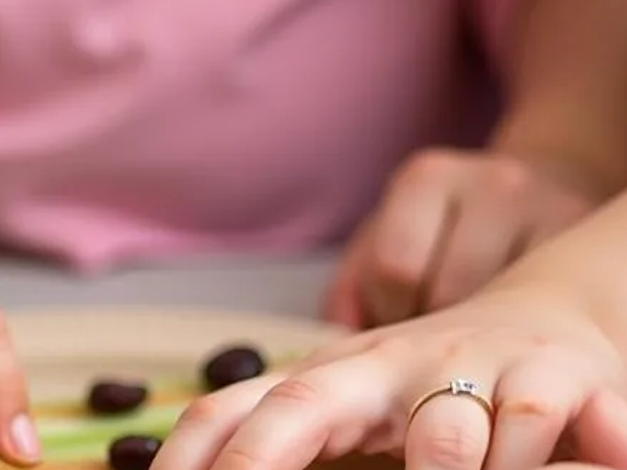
How big is the gold ring seen at (453, 390) along its longest side, in metres?
-> 0.016 m.
